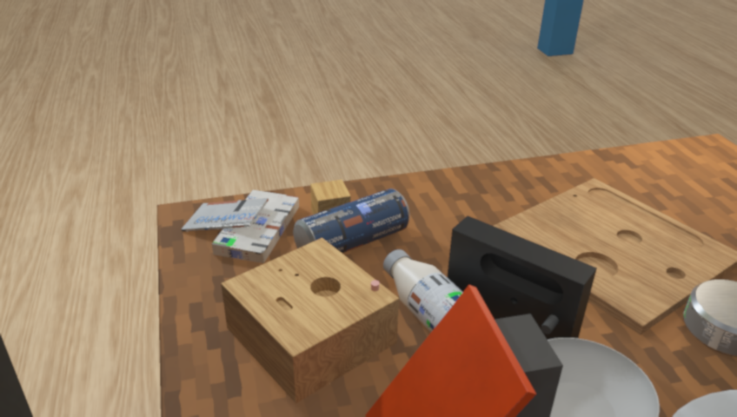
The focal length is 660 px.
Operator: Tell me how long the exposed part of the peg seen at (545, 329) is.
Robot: 1.7 cm
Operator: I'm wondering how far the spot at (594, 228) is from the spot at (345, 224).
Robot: 30.8 cm
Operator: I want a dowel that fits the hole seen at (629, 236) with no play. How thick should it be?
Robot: 2.9 cm
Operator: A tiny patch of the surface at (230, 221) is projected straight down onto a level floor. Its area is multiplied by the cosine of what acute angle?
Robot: 15°
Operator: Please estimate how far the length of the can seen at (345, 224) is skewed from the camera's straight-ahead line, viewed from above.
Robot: 56°
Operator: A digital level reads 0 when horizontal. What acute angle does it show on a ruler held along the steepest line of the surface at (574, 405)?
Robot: 0°
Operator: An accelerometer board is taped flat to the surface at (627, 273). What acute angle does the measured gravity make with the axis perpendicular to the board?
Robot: 0°
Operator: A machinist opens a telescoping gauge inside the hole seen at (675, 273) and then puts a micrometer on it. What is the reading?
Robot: 2.1 cm
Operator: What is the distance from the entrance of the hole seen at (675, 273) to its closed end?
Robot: 0.8 cm
